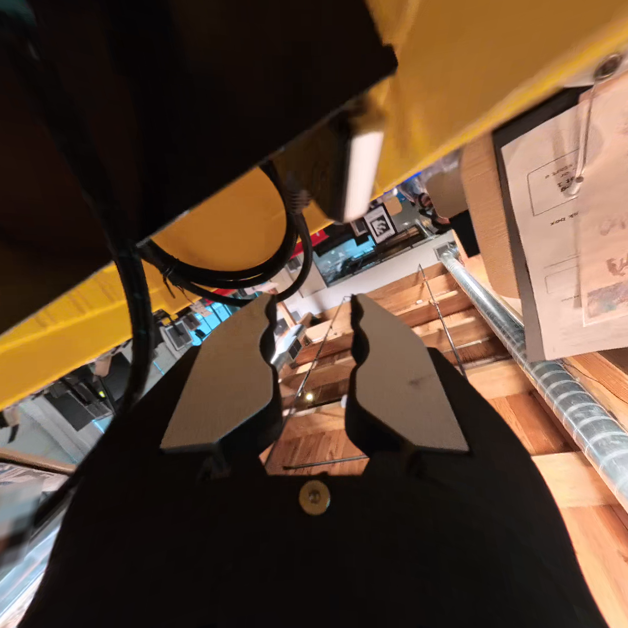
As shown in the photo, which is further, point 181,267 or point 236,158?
point 181,267

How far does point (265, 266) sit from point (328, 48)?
0.155m

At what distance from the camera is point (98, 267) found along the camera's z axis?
8.5 centimetres

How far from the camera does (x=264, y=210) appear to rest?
203mm

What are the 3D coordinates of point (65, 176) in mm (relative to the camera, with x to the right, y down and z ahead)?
(-72, -40, 76)

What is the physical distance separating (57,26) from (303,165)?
0.065 metres

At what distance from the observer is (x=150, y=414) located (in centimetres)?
6.9

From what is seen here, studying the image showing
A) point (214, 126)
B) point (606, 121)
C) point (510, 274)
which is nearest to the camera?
point (214, 126)

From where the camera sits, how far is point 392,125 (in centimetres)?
7.2

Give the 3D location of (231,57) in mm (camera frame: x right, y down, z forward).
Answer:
(-19, -59, 61)

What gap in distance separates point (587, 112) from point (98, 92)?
0.872ft

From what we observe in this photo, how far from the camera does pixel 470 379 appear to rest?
10.451ft

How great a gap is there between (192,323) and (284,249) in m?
4.965

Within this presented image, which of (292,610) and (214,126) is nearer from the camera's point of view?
(292,610)

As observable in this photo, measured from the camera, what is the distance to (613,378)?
2.089m

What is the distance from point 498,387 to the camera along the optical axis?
3.079 metres

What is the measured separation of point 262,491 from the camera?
0.166 feet

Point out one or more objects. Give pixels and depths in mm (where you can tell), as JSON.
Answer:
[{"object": "switch", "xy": [360, 170], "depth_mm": 68}, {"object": "yellow bin", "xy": [476, 84], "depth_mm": 45}, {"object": "coiled hdmi cables", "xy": [238, 275]}]
